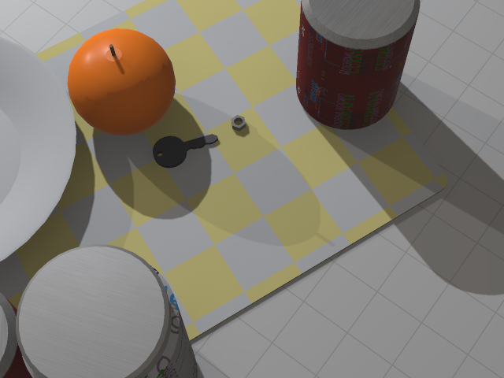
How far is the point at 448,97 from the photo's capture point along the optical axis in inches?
23.93

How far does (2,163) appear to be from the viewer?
584mm

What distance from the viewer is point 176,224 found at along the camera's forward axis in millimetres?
566

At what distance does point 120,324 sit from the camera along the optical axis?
0.39 meters

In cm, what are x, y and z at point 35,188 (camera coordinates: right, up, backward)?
(-14.9, 0.0, -56.6)

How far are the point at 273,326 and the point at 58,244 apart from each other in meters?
0.16

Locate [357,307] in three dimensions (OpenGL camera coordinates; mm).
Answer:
(69, -78, -542)

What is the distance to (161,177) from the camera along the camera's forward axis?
0.58m

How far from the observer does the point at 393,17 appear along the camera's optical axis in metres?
0.50

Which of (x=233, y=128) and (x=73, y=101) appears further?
(x=233, y=128)

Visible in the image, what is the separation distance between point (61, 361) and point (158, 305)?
5.1 cm

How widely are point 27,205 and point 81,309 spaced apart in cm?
19.0

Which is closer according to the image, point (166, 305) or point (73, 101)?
point (166, 305)

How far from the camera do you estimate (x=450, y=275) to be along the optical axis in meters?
0.55

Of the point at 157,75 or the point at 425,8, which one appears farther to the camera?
the point at 425,8

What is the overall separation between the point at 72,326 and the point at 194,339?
0.520 ft

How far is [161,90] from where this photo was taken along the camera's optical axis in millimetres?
555
